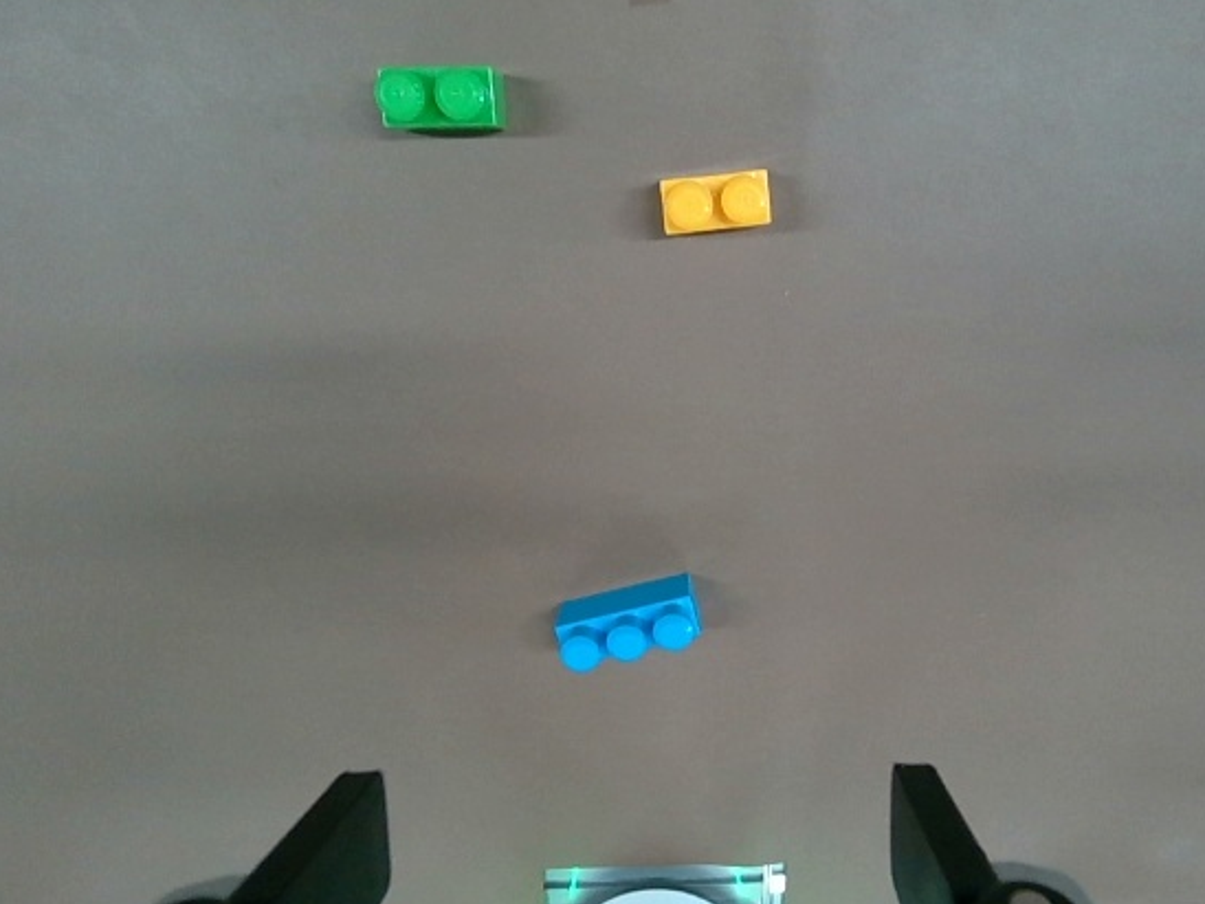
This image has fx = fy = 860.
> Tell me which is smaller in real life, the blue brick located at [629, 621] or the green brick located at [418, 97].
The green brick
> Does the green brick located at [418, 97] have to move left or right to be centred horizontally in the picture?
Right
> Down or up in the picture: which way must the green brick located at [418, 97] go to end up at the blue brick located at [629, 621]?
Down
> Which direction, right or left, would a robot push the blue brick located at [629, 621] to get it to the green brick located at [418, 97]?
Left
